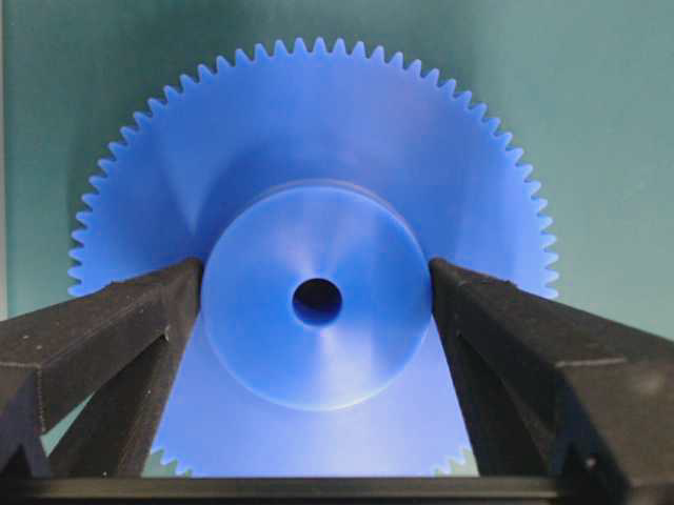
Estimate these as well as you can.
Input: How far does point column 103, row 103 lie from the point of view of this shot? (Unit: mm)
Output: 169 mm
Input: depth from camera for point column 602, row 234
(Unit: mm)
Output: 184 mm
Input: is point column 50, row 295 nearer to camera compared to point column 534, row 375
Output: no
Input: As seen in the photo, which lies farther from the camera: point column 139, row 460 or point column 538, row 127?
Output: point column 538, row 127
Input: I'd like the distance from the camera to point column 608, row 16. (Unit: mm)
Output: 174 mm
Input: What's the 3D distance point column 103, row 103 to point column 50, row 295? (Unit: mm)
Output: 54 mm
